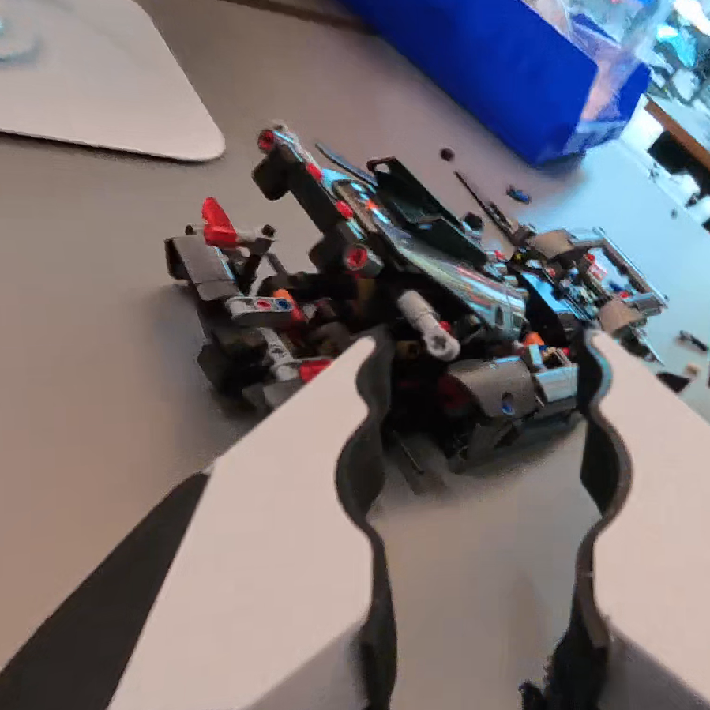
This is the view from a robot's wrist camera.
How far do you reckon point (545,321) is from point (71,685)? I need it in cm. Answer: approx. 25.8 cm
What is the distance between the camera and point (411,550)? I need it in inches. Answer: approx. 9.0 in
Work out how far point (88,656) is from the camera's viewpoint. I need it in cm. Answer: approx. 7.2 cm
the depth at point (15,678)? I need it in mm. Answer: approx. 72 mm
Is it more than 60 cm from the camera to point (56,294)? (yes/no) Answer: no
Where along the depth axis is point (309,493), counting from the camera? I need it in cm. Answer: approx. 9.0 cm
